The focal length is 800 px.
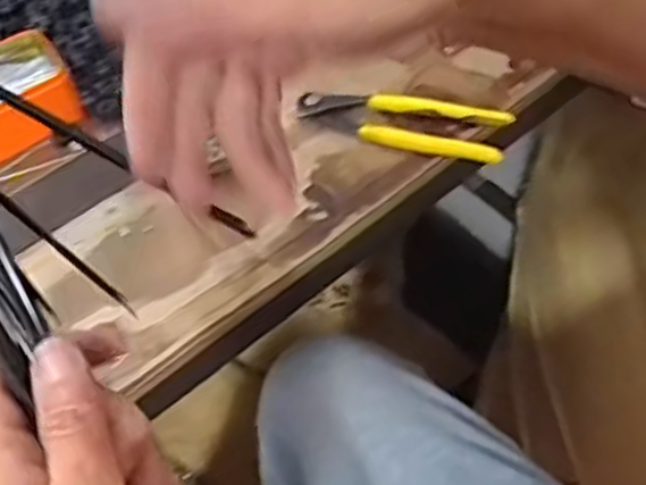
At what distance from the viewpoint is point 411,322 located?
131.9cm

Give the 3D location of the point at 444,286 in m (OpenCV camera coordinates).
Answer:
(0.202, 0.072, 1.318)

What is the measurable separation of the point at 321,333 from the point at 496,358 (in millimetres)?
390

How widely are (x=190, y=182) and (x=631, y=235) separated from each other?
632 mm

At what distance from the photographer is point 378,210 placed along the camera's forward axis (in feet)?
1.850

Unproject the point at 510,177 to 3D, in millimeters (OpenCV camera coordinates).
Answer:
(278, -96, 1163)

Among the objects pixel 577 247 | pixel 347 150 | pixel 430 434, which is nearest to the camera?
pixel 430 434

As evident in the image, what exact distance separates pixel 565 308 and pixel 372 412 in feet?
1.316

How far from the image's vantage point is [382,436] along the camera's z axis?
0.542m

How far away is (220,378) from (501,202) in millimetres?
510

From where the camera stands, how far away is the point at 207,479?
4.028ft

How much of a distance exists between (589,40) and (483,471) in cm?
31.7

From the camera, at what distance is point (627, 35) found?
30.4cm

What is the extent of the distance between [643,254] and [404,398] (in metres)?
0.384

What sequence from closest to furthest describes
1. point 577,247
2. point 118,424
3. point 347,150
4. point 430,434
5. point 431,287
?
point 118,424 → point 430,434 → point 347,150 → point 577,247 → point 431,287

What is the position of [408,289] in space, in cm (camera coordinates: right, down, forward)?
(14.3, 7.6, 132.7)

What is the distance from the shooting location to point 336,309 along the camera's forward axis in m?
1.304

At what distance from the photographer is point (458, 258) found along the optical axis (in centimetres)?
133.9

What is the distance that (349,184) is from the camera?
59.6 cm

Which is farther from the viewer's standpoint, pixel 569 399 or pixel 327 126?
pixel 569 399

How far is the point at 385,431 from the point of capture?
0.543 meters

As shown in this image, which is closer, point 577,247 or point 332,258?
point 332,258
